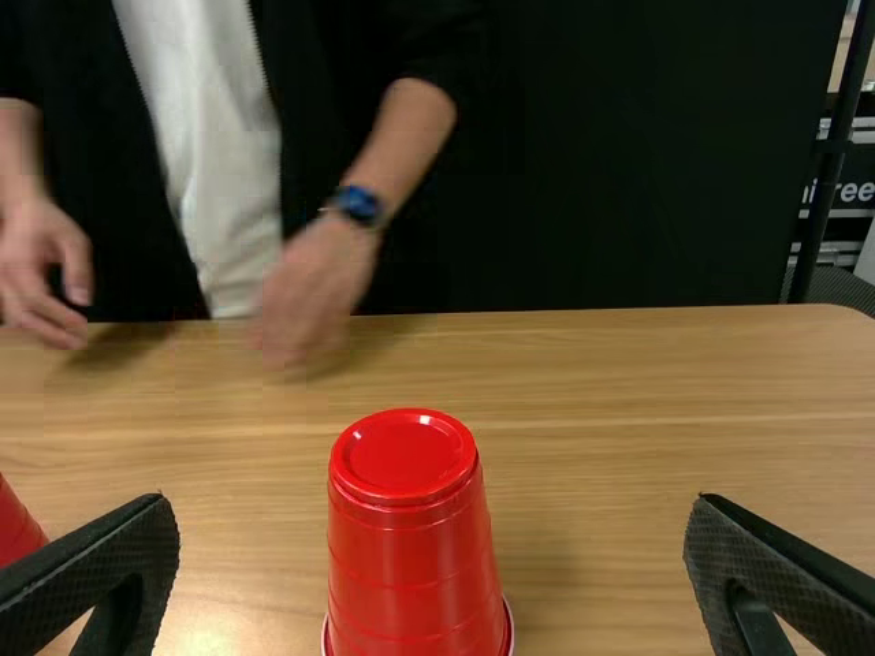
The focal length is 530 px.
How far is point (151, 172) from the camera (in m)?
0.60
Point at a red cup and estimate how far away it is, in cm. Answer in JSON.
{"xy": [414, 584], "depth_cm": 21.1}
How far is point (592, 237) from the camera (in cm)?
81.1
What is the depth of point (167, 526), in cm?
9.3
